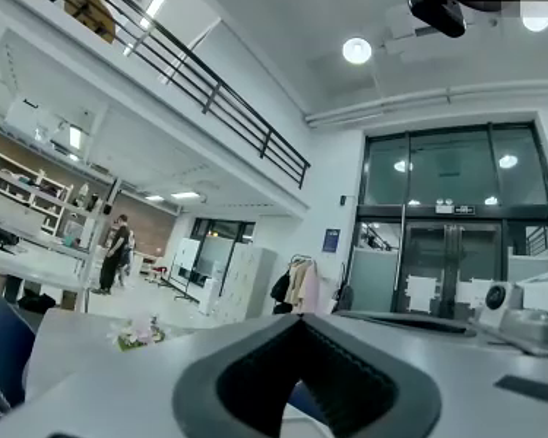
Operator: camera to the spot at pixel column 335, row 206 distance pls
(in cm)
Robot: 429.4
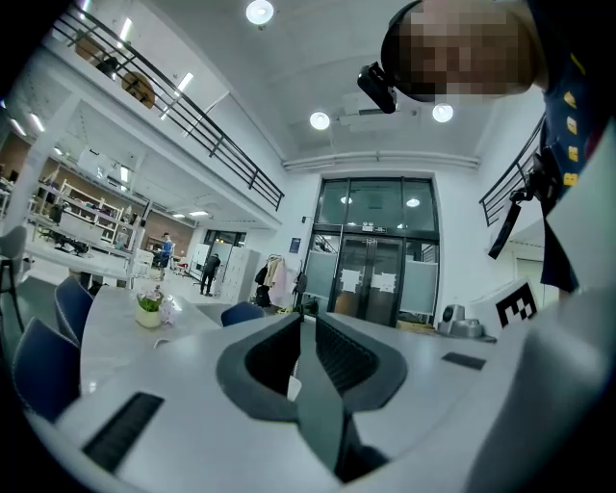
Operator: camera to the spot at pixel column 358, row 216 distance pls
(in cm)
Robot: 411.4
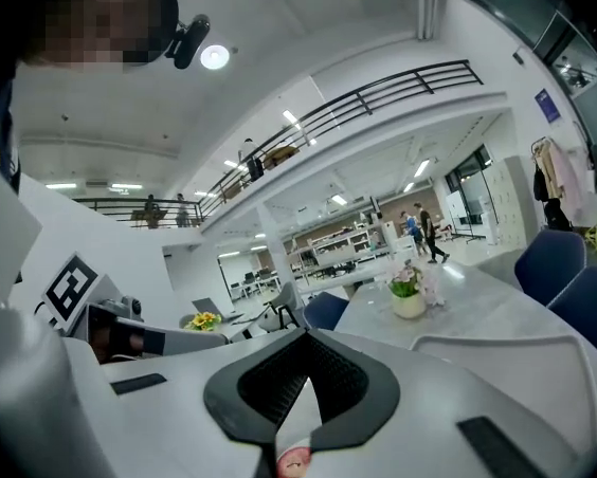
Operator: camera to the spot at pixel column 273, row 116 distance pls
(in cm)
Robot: 440.8
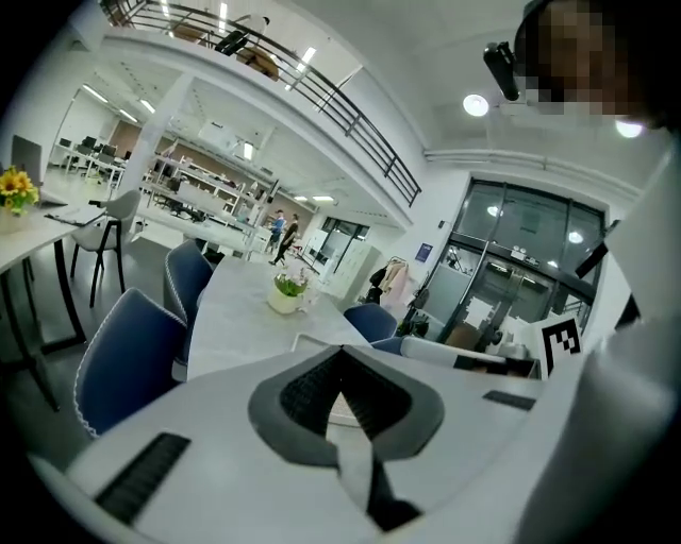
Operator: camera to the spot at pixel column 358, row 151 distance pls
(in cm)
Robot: 246.7
